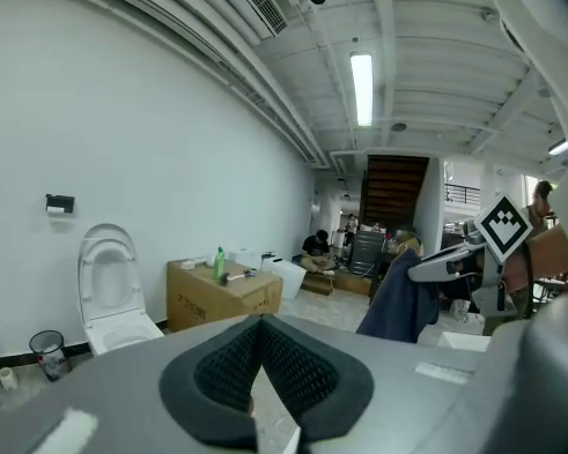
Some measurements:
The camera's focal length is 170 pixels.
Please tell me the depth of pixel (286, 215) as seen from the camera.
3.21 m

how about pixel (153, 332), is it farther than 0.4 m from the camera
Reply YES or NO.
YES

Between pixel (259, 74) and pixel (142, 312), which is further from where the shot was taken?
Pixel (259, 74)

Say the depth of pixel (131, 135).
0.87 m

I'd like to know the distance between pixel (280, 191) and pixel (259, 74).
1.77 m

